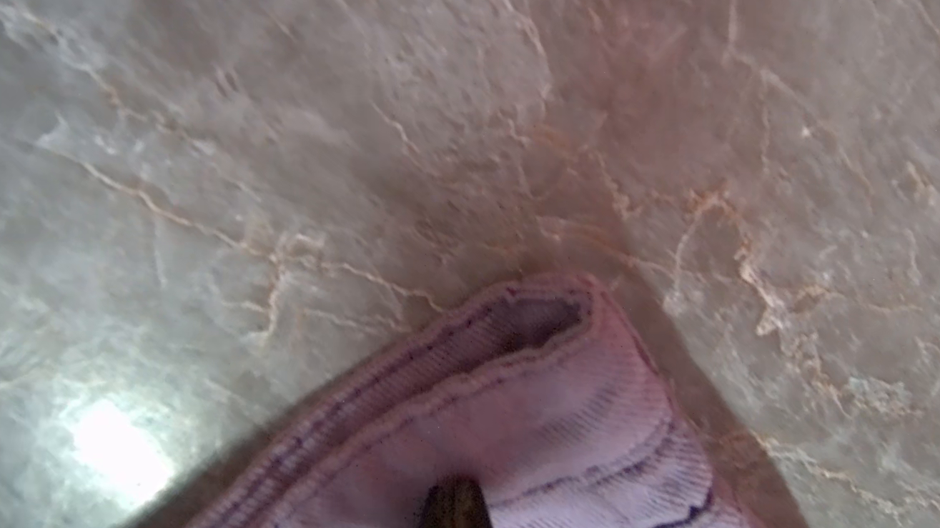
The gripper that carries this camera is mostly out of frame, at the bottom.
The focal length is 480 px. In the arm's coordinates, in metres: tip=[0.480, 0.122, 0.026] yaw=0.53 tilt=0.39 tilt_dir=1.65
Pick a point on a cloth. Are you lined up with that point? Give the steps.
Cloth: at (523, 398)
Going straight down, the gripper lands at: (446, 475)
Gap right in the picture ~ 0.014 m
Gap up in the picture ~ 0.020 m
Picture right, in the arm's axes = (cos(yaw), sin(yaw)) = (cos(0.53), sin(0.53)) = (0.863, 0.506)
Picture up, in the arm's axes = (-sin(yaw), cos(yaw)) = (-0.506, 0.863)
Move = gap right * picture right + gap up * picture up = 0.014 * (0.863, 0.506) + 0.020 * (-0.506, 0.863) = (0.002, 0.024) m
Goal = tip + move = (0.480, 0.122) + (0.002, 0.024) = (0.482, 0.146) m
Distance to move = sqrt(0.002**2 + 0.024**2) = 0.024 m
Lined up (within 0.02 m)? 0.024 >= 0.02, so no
